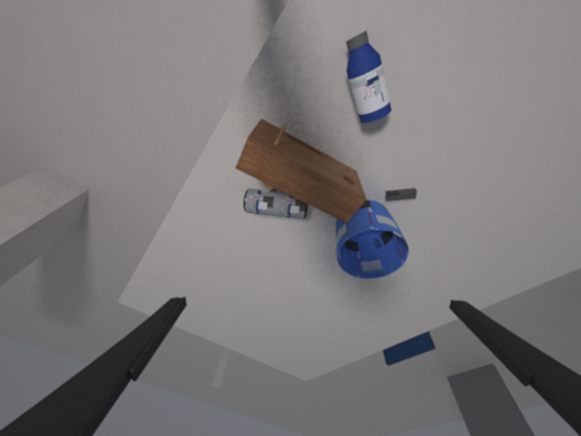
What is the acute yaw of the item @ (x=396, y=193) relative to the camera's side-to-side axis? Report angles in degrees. ~9 degrees
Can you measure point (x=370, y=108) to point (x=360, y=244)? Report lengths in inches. ~12.7 inches
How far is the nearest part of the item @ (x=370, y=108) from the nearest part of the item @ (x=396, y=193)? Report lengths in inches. ~6.5 inches
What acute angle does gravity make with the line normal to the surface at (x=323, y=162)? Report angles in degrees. ~90 degrees
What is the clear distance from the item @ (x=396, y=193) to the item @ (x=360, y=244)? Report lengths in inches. ~0.5 inches
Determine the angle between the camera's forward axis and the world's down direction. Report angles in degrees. ~36 degrees
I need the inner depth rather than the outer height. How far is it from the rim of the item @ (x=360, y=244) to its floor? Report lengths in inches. ~4.3 inches
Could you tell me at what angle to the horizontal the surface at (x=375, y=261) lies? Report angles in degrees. ~87 degrees
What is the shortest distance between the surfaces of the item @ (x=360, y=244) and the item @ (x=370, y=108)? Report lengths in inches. ~6.7 inches
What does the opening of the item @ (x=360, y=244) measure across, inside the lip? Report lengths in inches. ~5.2 inches
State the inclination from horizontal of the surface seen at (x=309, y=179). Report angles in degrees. ~0 degrees
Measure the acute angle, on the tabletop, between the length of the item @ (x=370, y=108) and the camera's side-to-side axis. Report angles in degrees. ~65 degrees
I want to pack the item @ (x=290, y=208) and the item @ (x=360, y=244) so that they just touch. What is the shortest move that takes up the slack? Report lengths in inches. ~2.8 inches
